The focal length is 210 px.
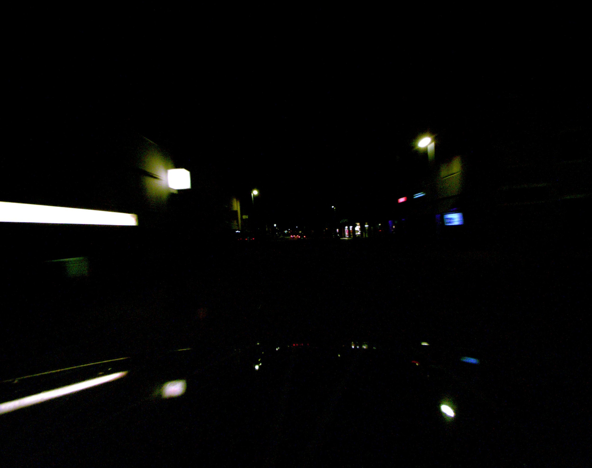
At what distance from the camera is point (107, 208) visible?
20.7 ft

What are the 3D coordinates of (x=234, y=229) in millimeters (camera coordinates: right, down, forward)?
(-5854, -637, 19553)

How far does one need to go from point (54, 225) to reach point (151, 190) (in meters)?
3.66

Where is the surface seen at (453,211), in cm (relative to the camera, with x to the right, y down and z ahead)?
(919, -147, 1221)

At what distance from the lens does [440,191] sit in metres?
13.0

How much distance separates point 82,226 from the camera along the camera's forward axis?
17.9 ft

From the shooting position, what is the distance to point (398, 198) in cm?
1875

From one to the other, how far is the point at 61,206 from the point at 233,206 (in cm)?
1828

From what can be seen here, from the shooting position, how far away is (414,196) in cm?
1566

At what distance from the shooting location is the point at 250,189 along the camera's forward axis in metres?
30.9

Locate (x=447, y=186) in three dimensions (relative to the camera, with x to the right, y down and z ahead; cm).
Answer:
(893, -293, 1234)

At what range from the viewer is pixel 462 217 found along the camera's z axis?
11.3m

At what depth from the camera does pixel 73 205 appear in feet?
6.90

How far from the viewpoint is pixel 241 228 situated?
2280 centimetres

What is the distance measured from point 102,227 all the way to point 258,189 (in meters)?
41.8
